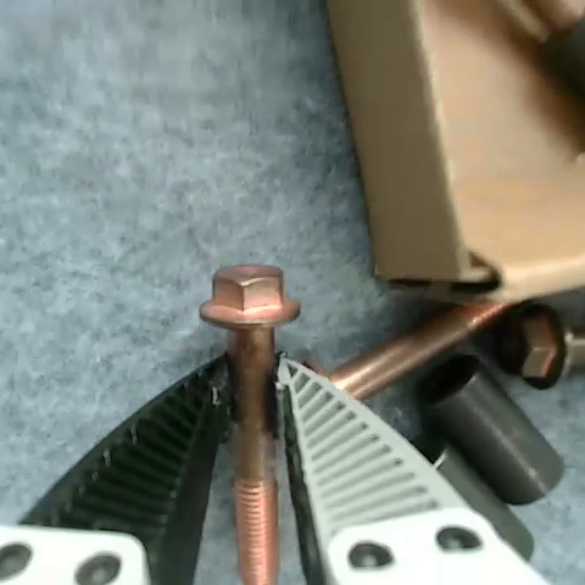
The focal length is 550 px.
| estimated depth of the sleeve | 5.1 inches |
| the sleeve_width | 0.7 inches |
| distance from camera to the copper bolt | 4.4 inches |
